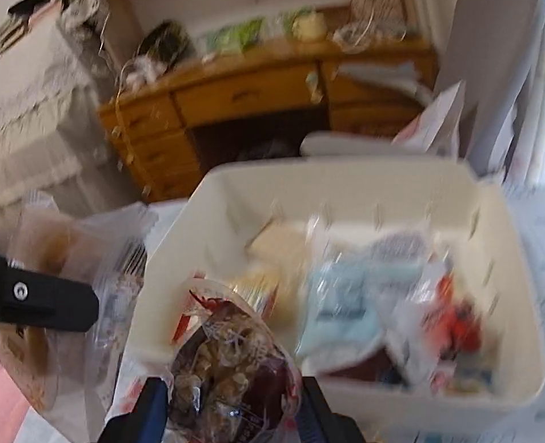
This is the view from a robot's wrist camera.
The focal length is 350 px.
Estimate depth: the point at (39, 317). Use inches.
3.9 in
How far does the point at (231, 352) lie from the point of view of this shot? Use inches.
4.0 in
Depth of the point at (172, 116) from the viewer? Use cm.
116.8 cm
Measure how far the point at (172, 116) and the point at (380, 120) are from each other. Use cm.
69.2 cm
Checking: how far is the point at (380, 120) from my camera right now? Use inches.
40.5 in
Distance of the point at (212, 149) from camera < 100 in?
Yes
